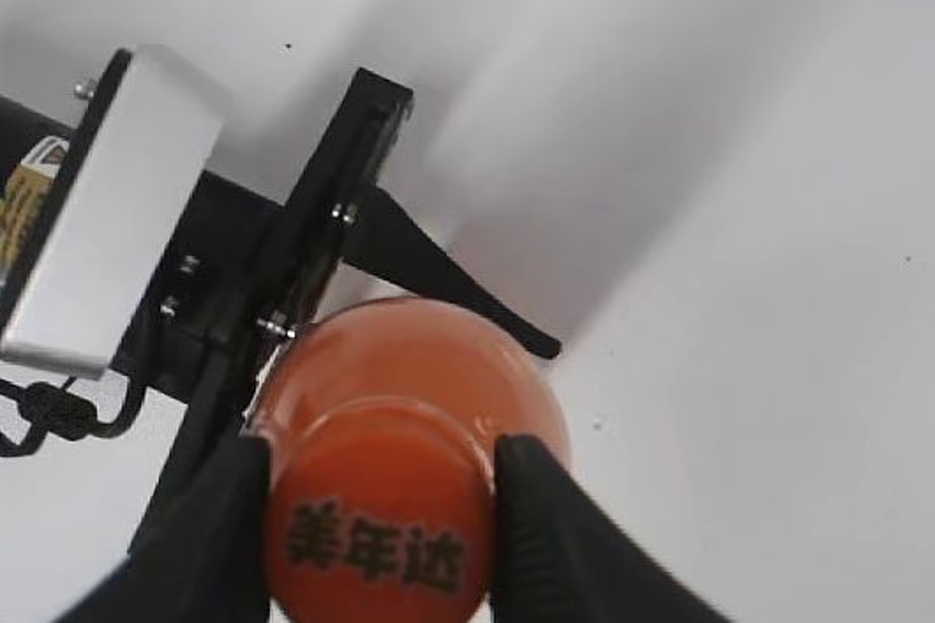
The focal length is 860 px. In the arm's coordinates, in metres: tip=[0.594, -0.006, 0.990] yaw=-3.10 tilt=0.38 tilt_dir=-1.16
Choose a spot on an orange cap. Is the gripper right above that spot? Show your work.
Orange cap: pixel (376, 530)
Spot straight below the gripper: (385, 503)
Error right in the image ≈ 0.001 m
Error up in the image ≈ 0.003 m
Image right, in the arm's axes = (cos(yaw), sin(yaw)) = (cos(-3.10), sin(-3.10)) = (-0.999, -0.042)
Image up, in the arm's axes = (-sin(yaw), cos(yaw)) = (0.042, -0.999)
Move = error right × image right + error up × image up = 0.001 × (-0.999, -0.042) + 0.003 × (0.042, -0.999) = (-0.001, -0.003) m
New position = tip + move = (0.594, -0.006) + (-0.001, -0.003) = (0.593, -0.009) m
Length of the move = √((-0.001)² + (-0.003)²) = 0.003 m
Lined up (within 0.02 m)? 0.003 < 0.02, so yes
